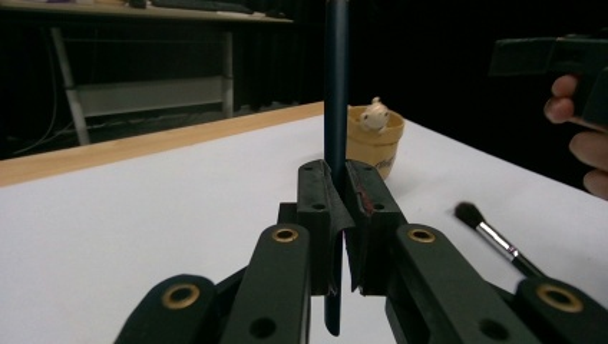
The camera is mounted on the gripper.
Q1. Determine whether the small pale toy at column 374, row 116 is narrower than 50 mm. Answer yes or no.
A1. Yes.

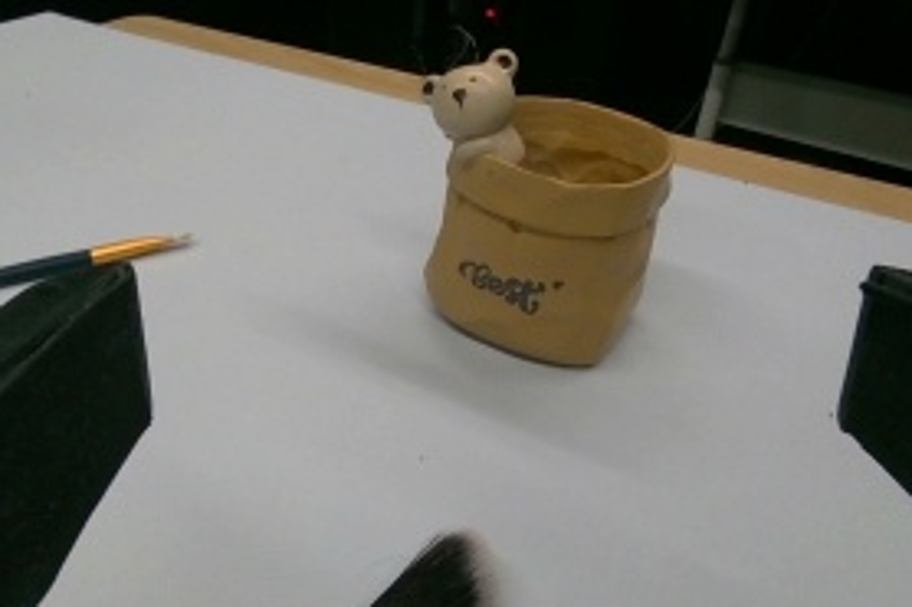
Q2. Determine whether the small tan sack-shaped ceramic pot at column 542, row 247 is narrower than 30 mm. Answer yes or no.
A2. No.

